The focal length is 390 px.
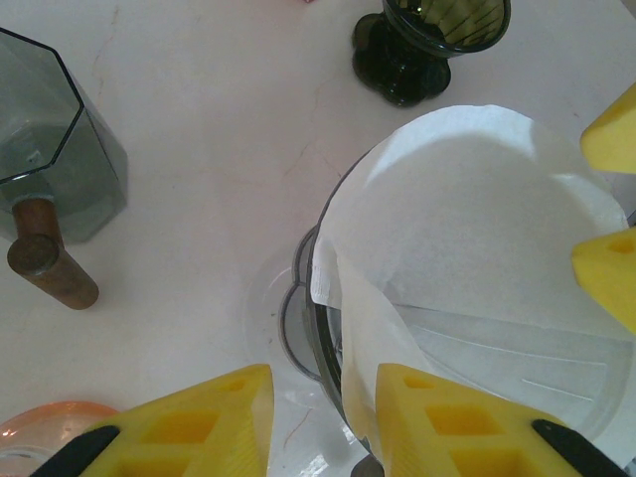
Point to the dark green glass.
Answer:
(427, 41)

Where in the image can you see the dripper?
(303,288)

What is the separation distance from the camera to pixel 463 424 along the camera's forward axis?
0.235ft

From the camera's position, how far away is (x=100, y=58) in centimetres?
28.8

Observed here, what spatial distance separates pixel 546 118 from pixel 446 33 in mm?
141

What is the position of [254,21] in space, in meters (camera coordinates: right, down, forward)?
(-0.054, -0.184, 0.329)

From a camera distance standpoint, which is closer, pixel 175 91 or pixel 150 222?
pixel 150 222

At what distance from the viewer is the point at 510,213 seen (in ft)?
0.427

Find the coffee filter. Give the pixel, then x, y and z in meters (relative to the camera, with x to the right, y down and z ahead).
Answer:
(477, 220), at (0.055, -0.006, 0.135)

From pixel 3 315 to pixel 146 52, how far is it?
0.684 ft

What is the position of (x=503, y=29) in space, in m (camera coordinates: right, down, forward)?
(0.135, -0.153, 0.283)

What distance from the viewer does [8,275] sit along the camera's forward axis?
0.240 m

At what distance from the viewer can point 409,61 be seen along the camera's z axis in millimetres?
324

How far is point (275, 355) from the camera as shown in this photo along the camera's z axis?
0.268 meters

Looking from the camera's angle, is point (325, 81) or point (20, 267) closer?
point (20, 267)

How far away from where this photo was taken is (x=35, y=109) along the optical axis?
0.833ft

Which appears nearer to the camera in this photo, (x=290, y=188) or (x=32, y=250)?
(x=32, y=250)

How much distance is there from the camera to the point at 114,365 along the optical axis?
0.797ft

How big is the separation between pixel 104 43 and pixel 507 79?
36.1 cm

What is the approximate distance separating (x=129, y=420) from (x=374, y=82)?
325 mm
